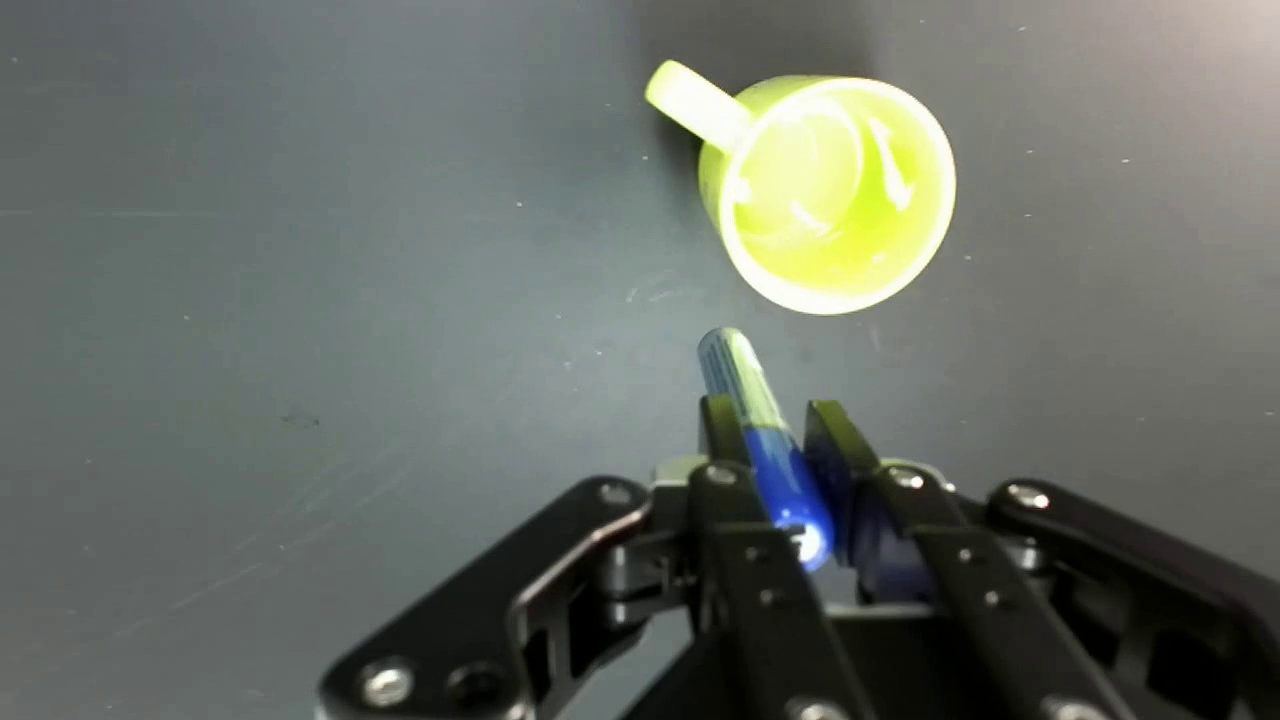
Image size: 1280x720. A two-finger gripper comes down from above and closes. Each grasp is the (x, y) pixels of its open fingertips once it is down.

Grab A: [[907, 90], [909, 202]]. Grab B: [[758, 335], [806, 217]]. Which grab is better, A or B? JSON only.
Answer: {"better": "B", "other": "finger_hits_object"}

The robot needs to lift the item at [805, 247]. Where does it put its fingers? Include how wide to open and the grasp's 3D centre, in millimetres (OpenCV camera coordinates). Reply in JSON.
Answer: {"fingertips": [[695, 201], [901, 81]], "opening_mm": 90, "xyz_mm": [60, -87, 289]}

